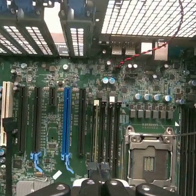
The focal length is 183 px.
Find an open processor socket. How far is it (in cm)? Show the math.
Location: (150, 161)
Opposite edges: (128, 157), (175, 159)
Span in the image = sqrt((175 - 128)^2 + (159 - 157)^2) = 47 px
Real span: about 6.6 cm
Depth = focal length * real span / span in the image = 183 * 6.6 / 47 = 25.7 cm
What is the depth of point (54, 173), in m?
0.254
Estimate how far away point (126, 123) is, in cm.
25.6
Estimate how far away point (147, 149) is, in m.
0.252
